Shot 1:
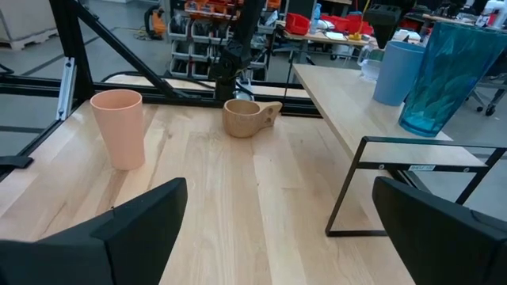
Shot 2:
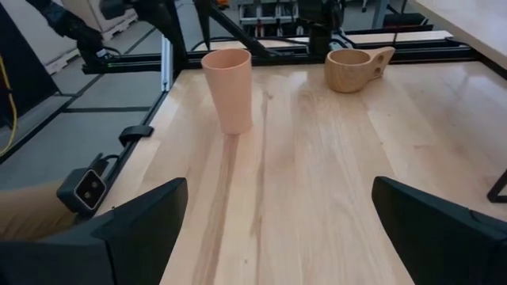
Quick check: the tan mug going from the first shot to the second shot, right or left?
right
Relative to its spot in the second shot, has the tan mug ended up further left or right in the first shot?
left
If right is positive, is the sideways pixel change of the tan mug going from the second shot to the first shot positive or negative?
negative
